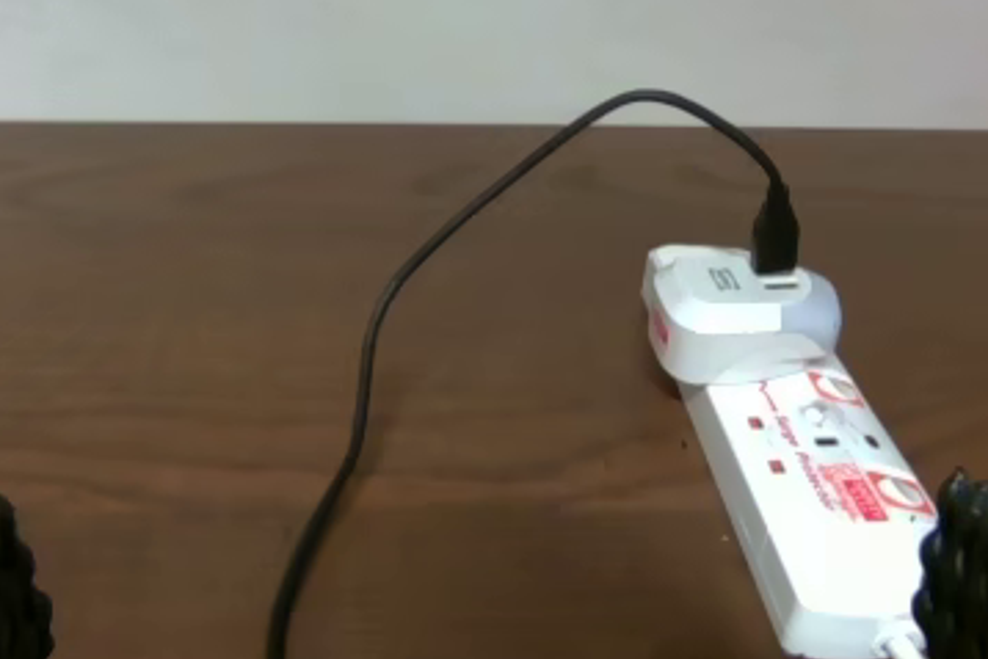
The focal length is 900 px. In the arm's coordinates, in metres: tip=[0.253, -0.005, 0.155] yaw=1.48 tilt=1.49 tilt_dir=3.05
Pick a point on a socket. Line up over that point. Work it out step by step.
Socket: at (821, 497)
Where the gripper would land: below the picture
Offset right in the picture ≈ 0.120 m
Offset up in the picture ≈ 0.158 m
Picture right, in the arm's axes = (cos(yaw), sin(yaw)) = (cos(1.48), sin(1.48)) = (0.091, 0.996)
Picture up, in the arm's axes = (-sin(yaw), cos(yaw)) = (-0.996, 0.091)
Move = offset right × picture right + offset up × picture up = 0.120 × (0.091, 0.996) + 0.158 × (-0.996, 0.091) = (-0.146, 0.134) m
Target = tip + move = (0.253, -0.005) + (-0.146, 0.134) = (0.107, 0.129) m
Distance to move = √((-0.146)² + 0.134²) = 0.198 m
Lined up already (within 0.02 m)? 0.198 ≥ 0.02, so no
